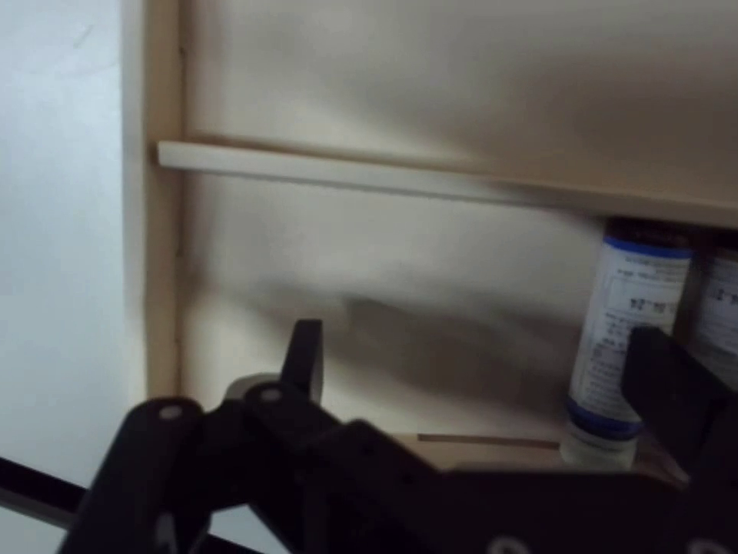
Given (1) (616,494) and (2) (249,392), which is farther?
(2) (249,392)

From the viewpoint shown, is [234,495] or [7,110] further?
[7,110]

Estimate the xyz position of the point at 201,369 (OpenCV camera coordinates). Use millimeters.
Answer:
(-55, 30, 185)

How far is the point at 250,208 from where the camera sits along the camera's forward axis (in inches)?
6.78

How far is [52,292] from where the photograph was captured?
0.181m

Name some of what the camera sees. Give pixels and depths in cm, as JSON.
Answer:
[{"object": "blue-banded bottle", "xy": [613, 332], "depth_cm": 16.8}]

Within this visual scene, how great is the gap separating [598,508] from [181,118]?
14.5 cm

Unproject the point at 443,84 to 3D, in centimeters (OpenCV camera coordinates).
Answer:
(2.2, -5.6, 16.5)

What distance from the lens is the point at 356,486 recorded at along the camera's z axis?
0.084 m

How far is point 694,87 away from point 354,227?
10.9cm

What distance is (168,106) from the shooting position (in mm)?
157

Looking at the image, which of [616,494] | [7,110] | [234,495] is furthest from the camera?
[7,110]

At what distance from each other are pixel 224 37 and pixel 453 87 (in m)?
0.067

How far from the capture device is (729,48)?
0.164 m

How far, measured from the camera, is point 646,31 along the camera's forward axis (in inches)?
6.39

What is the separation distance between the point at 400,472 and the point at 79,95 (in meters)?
0.146

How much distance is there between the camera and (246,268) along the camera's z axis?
0.177 metres

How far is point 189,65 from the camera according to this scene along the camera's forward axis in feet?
0.532
